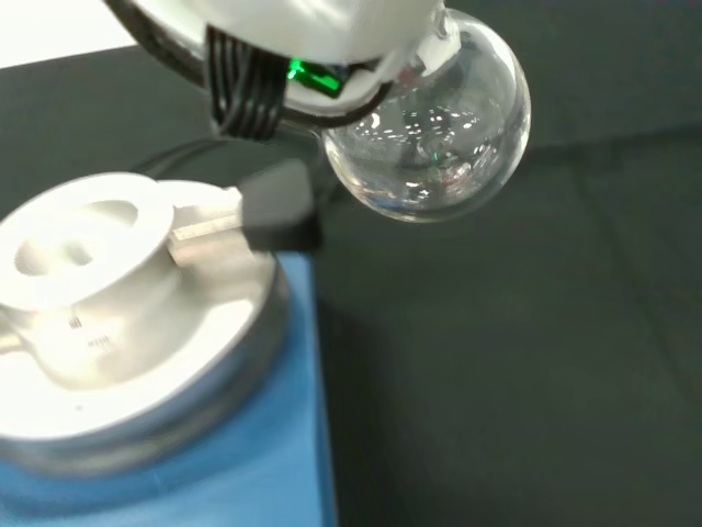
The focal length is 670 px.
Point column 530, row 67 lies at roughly 551 mm from the camera.
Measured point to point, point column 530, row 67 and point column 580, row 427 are 341 mm apart.
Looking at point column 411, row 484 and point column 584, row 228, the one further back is point column 584, row 228.
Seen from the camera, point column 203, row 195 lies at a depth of 318 mm.
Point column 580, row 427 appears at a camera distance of 307 mm.
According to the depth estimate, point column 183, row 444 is 255 mm from the camera.
